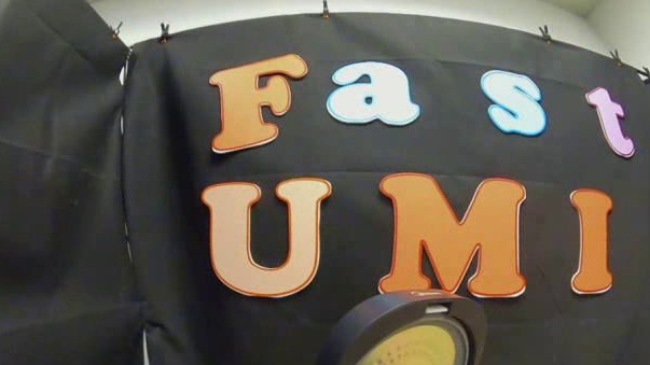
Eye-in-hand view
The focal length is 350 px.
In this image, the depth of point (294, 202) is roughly 80.9 centimetres.
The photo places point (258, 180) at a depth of 84.3 centimetres.
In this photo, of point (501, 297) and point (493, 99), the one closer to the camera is point (501, 297).
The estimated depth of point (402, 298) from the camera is 30.7 centimetres.
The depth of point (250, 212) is 82.4 centimetres.
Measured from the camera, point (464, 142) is 82.3 centimetres away.
